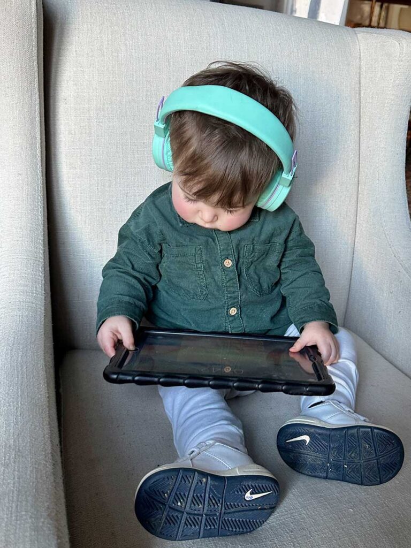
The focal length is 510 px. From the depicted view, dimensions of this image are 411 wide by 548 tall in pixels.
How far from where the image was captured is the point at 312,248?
34.0 inches

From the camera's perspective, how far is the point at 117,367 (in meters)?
0.62

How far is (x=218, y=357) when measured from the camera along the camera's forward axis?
2.17ft

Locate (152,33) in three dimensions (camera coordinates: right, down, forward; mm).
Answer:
(-87, -396, 842)

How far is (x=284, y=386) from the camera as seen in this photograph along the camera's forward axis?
1.91 feet

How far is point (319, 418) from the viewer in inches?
27.1

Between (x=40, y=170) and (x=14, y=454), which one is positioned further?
(x=40, y=170)

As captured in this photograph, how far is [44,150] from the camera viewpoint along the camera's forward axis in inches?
31.6

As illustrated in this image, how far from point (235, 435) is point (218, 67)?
1.68 ft

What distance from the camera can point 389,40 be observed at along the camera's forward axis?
0.95 meters

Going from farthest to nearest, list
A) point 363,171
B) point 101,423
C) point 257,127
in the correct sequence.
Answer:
point 363,171
point 101,423
point 257,127

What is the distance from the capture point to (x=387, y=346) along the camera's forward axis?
3.06 feet

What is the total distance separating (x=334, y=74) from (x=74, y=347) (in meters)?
0.69

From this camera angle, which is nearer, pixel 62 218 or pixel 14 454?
pixel 14 454

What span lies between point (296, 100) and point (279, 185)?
0.30 m

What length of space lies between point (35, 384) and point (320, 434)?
1.15 ft

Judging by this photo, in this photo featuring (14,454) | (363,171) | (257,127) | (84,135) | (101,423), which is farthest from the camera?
(363,171)

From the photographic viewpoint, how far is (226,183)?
0.65 meters

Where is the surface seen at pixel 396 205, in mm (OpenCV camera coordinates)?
(357, -128, 956)

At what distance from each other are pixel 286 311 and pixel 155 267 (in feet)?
0.78

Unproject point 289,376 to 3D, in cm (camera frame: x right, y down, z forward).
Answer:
(10, 12, 62)

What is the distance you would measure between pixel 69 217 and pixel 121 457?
410mm

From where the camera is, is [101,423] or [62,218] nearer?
[101,423]
